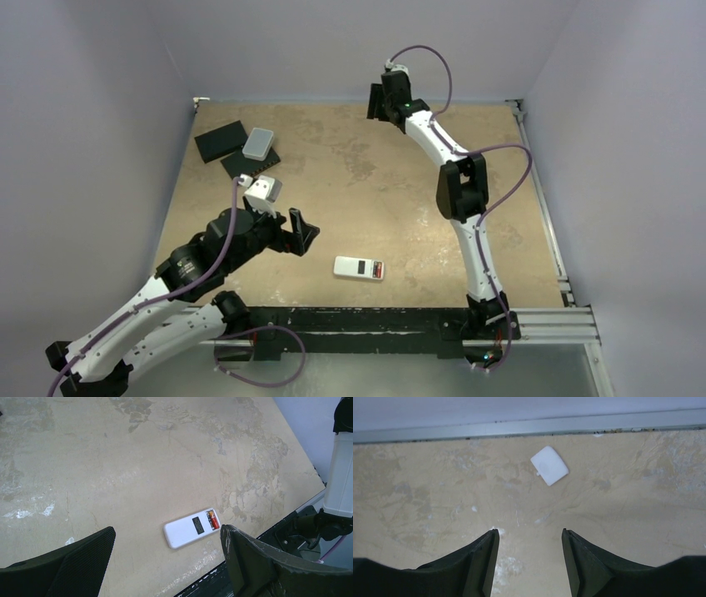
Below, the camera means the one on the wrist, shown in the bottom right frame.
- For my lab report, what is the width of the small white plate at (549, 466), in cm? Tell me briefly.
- About 3.7cm, judging by the image.
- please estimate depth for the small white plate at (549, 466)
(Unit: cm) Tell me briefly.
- About 24.9cm from the camera.
